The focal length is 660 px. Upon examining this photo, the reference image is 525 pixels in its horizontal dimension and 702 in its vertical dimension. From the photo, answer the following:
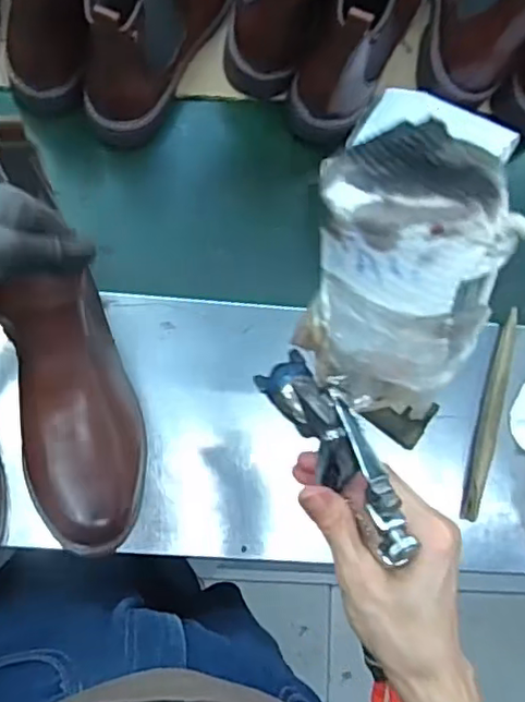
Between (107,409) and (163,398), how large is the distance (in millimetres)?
123

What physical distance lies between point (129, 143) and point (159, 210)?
0.252ft

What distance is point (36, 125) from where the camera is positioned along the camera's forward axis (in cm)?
63.1

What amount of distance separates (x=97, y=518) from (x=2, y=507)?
5.06 inches

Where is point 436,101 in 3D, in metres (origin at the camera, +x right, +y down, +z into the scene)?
(0.159, -0.236, 0.679)

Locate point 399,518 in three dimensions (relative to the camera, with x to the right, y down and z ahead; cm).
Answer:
(6.4, 8.2, 33.2)

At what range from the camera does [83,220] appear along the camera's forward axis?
621mm

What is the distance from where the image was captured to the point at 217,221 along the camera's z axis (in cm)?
66.3

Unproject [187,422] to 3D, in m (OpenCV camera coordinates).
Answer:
(-0.072, 0.067, 0.603)

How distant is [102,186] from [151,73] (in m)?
0.114

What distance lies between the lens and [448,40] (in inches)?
26.95

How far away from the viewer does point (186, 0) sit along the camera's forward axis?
0.598 meters

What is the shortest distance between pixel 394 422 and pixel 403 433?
12 mm

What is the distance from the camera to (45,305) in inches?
16.45

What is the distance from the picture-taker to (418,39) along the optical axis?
2.383 feet

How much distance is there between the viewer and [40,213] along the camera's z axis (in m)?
0.389

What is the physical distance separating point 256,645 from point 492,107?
1.939 ft

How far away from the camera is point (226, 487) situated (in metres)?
0.603
